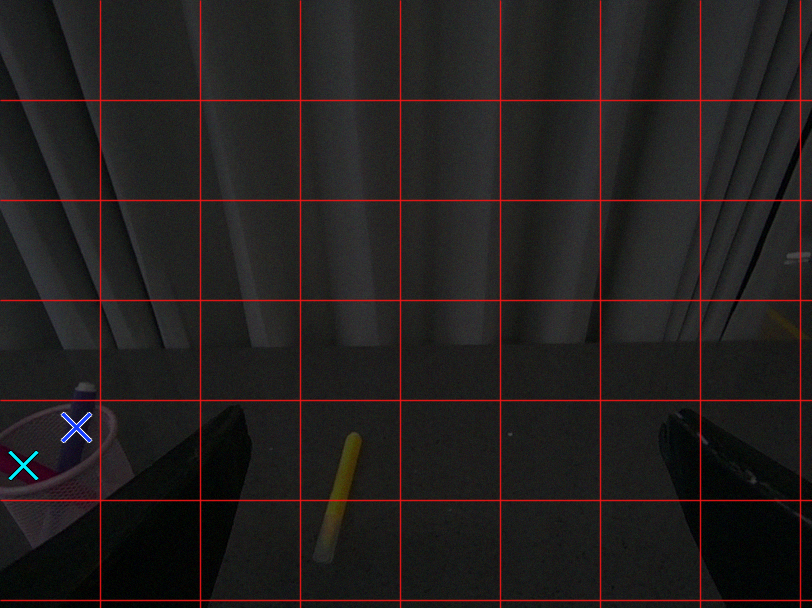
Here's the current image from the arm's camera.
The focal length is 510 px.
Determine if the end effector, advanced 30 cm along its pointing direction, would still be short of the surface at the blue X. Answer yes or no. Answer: No.
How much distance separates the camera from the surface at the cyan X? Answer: 36.0 cm.
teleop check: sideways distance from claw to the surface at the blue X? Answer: Left 27.0 cm.
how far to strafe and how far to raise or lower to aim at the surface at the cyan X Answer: Left 28.5 cm and down 20.8 cm.
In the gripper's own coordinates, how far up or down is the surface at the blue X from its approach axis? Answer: Down 21.0 cm.
